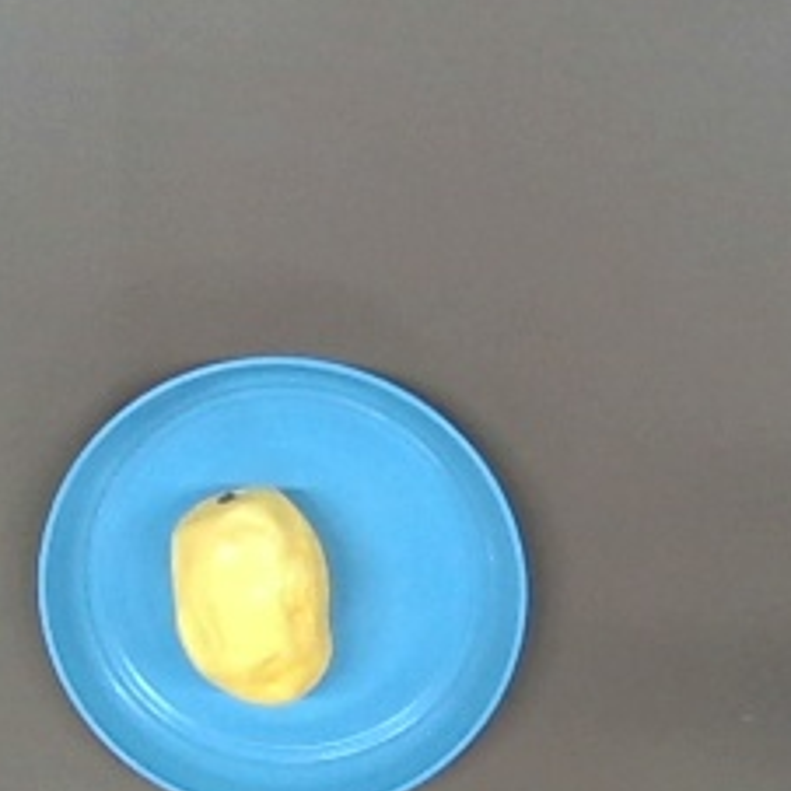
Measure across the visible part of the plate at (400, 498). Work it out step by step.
Actual size ~ 20.0 cm
Opposite edges: (40, 588), (526, 588)
Size in the image = 526 - 40 = 486 px
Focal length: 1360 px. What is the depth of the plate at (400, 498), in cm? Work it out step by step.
Distance = focal length * actual size / size in the image = 1360 * 20.0 / 486 = 56.0 cm
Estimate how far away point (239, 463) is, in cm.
55.9
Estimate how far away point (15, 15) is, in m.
0.52
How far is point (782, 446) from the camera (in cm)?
55.7
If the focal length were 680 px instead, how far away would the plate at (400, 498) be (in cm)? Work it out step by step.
Distance = focal length * actual size / size in the image = 680 * 20.0 / 486 = 28.0 cm
